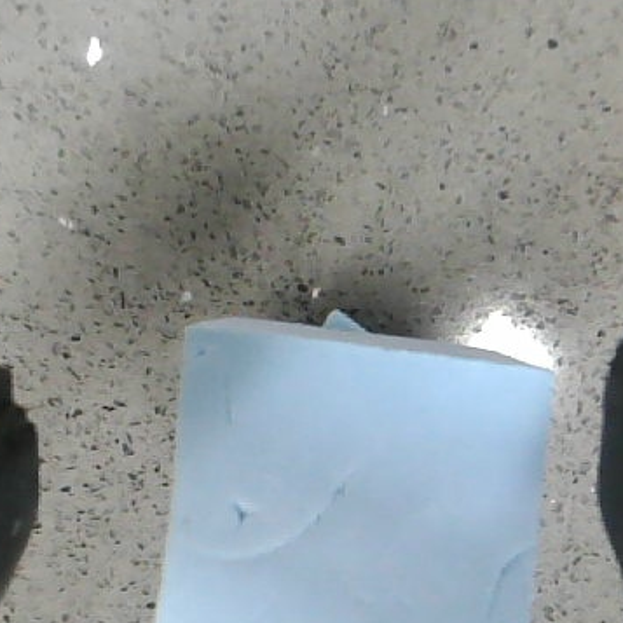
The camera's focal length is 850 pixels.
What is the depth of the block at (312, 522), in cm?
13.0
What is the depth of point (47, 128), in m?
0.256
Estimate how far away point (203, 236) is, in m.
0.254
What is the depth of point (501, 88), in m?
0.256
